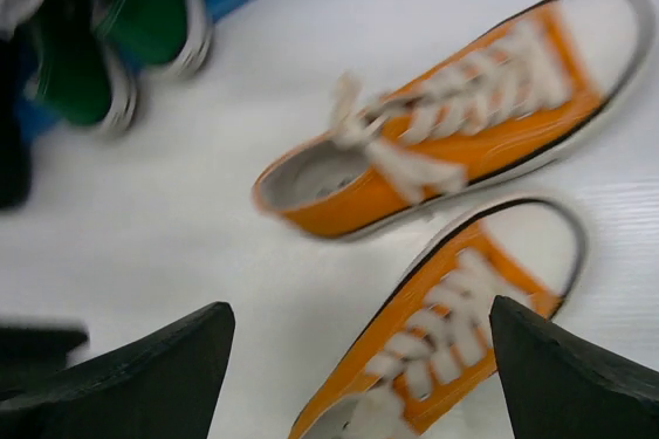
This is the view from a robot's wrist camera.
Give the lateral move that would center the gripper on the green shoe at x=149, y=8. left 0.152 m
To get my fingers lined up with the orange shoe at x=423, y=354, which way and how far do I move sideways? right 0.030 m
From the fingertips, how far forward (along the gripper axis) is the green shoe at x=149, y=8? about 0.253 m
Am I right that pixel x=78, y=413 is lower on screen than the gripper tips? yes
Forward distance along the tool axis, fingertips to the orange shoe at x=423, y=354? about 0.037 m
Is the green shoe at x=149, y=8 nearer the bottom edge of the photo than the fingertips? no
